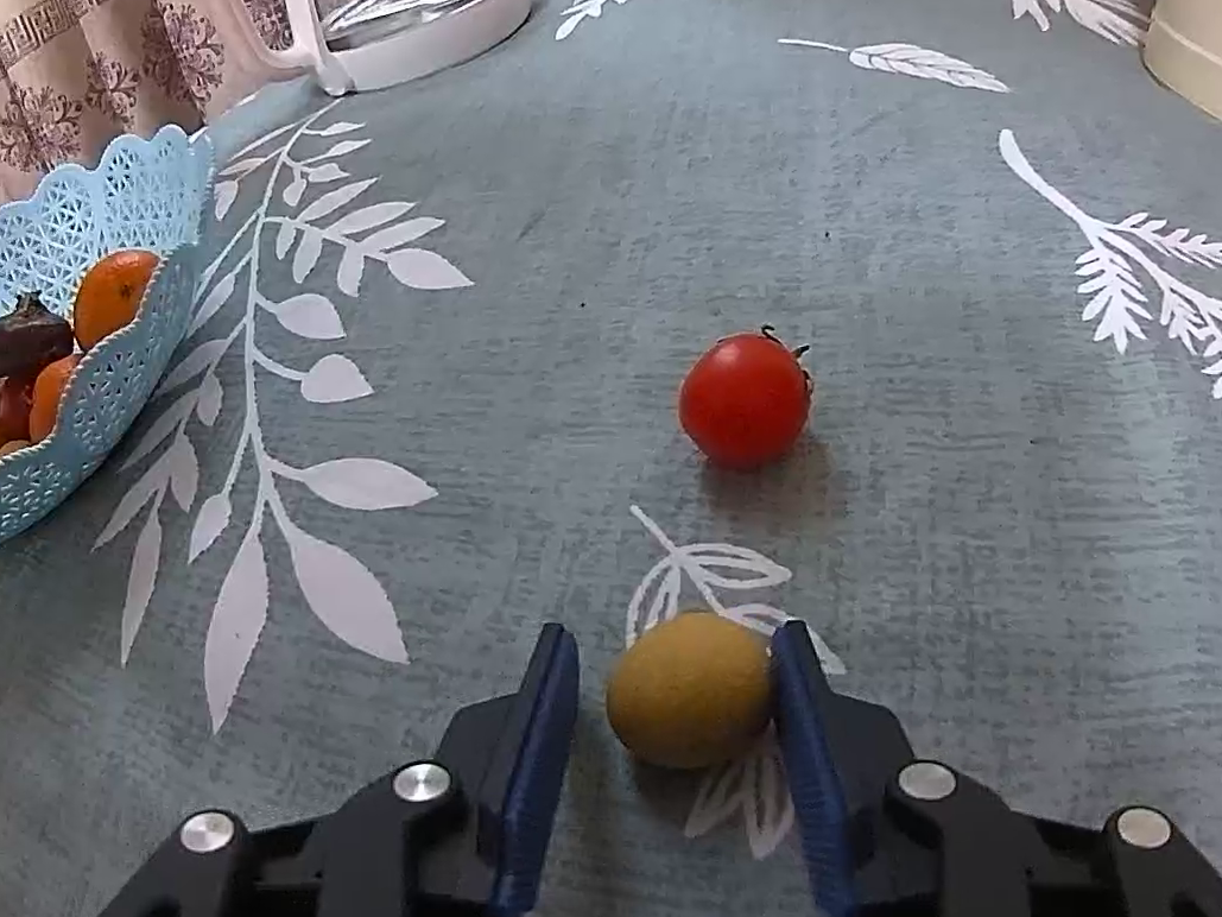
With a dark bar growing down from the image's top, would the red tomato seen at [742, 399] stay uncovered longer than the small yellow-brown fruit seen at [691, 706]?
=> no
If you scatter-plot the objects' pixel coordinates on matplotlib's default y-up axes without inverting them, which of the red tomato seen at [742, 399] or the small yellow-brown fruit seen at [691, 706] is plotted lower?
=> the red tomato
